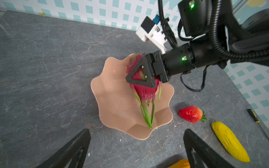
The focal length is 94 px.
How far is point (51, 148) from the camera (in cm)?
21.2
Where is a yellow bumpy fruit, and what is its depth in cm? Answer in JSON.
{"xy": [230, 140], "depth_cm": 31.8}
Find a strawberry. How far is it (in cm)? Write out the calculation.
Location: (190, 114)
Opposite edges: (181, 108), (204, 120)
Span in the image = sqrt((204 - 181)**2 + (120 - 108)**2) = 26 px
Actual span ~ 8.6 cm
Distance from the camera = focal length * actual span / span in the image = 94 * 8.6 / 26 = 31.1 cm
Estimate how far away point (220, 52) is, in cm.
15.6
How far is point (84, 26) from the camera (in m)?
0.44
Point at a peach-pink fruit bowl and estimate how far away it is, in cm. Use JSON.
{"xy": [116, 94], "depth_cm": 30.9}
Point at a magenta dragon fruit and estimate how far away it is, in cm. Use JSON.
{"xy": [145, 89], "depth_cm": 25.1}
